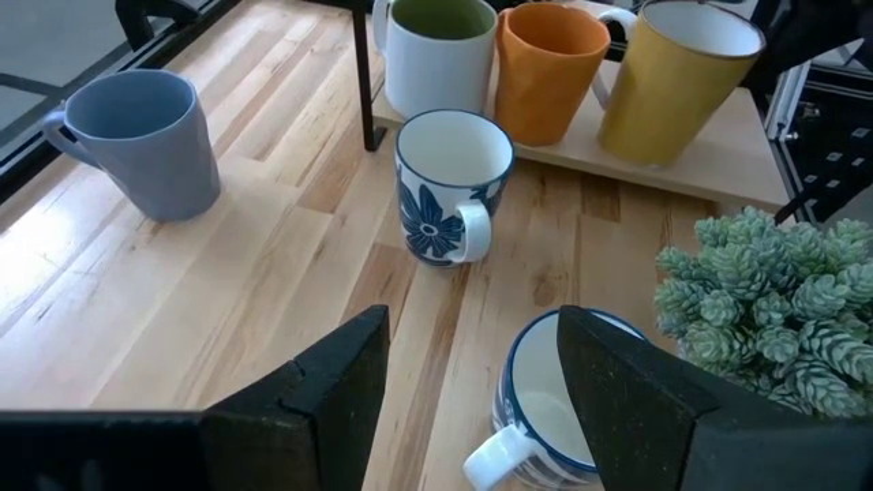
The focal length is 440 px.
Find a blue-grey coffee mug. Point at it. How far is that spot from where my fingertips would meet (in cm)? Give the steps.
Where the fingertips would meet: pixel (480, 326), depth ≈ 11.0 cm
Blue-grey coffee mug: pixel (131, 116), depth ≈ 35.9 cm
Ahead = object depth − fingertip depth = 35.9 − 11.0 = 24.9 cm
Right of the fingertips ≈ -26.3 cm
Down from the fingertips ≈ -12.8 cm
Distance = √(ahead² + right² + down²) = √(24.9² + (-26.3)² + (-12.8)²) = 38.4 cm
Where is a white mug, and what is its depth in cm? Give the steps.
Location: (423, 42)
Edge pixels: (386, 59), (491, 59)
Size in pixels = 491 − 386 = 105 px
Actual size ≈ 9.1 cm
Distance from the camera = focal length × actual size ÷ size in pixels = 440 × 9.1 ÷ 105 = 38.1 cm
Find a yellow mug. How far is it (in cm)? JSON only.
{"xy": [674, 96], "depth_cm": 34.4}
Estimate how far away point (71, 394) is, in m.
0.29
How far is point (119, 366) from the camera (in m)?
0.31
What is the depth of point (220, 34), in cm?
57.6
